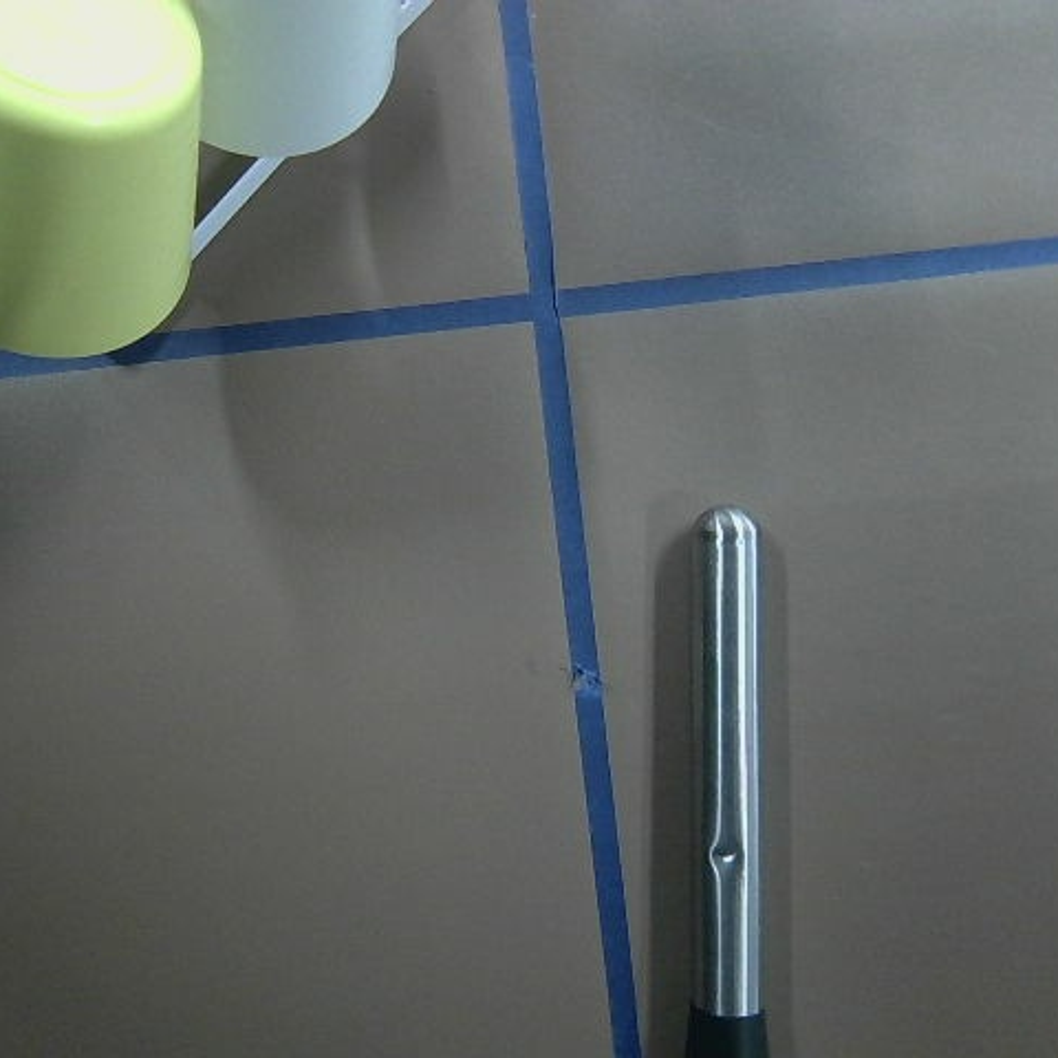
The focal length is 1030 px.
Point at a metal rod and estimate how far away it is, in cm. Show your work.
Location: (726, 871)
Opposite edges: (697, 762), (757, 762)
Span in the image = 757 - 697 = 60 px
Actual span: about 2.0 cm
Distance = focal length * actual span / span in the image = 1030 * 2.0 / 60 = 34.3 cm
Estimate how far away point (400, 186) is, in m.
0.359
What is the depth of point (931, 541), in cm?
36.7
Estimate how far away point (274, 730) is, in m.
0.363
